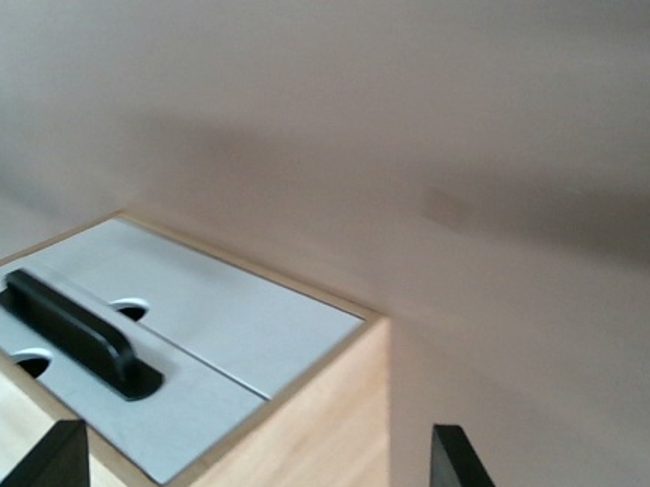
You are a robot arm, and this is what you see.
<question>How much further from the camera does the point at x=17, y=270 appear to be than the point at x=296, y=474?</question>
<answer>Something like 8.6 cm.</answer>
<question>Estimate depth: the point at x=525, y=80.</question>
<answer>Approximately 29.3 cm.</answer>
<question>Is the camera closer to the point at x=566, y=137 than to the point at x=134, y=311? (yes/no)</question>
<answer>yes</answer>
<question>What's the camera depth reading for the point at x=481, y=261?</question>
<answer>It's roughly 35.6 cm from the lens.</answer>
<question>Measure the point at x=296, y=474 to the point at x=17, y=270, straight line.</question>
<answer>They're about 28.0 cm apart.</answer>
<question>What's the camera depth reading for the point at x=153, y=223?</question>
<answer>Maybe 59.3 cm.</answer>
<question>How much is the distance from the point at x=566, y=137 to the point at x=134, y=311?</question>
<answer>Best guess: 34.1 cm.</answer>
